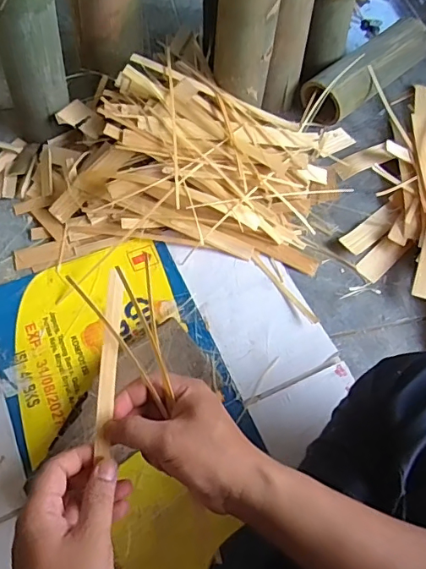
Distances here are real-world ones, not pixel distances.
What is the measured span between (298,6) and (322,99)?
0.14m

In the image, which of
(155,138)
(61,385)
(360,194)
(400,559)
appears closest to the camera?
(400,559)

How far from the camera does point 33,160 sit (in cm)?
75.1

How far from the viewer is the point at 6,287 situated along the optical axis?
0.67 m

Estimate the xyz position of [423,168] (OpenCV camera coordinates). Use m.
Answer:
(0.330, -0.181, 0.760)

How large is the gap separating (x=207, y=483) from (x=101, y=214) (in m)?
0.44

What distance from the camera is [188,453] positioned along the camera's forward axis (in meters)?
0.38

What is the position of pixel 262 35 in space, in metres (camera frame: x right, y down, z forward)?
(0.068, -0.340, 0.658)

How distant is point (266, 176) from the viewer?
0.70 meters

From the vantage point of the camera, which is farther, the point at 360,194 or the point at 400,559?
the point at 360,194

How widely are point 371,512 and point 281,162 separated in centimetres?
48.4

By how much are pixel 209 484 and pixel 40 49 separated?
22.81 inches

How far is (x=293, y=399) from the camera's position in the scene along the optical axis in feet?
2.00

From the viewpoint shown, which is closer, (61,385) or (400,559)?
(400,559)

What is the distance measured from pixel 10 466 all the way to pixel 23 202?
37.1 centimetres

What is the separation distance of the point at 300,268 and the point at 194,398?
34.8cm

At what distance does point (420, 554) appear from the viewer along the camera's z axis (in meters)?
0.34

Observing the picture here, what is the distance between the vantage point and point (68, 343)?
2.076ft

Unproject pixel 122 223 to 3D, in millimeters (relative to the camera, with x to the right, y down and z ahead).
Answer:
(-127, -86, 693)

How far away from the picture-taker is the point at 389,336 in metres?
0.66

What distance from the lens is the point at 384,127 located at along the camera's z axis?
0.84m

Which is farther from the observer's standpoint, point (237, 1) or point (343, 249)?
point (343, 249)

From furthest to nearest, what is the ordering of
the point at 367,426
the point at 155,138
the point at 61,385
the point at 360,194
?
the point at 360,194 → the point at 155,138 → the point at 61,385 → the point at 367,426
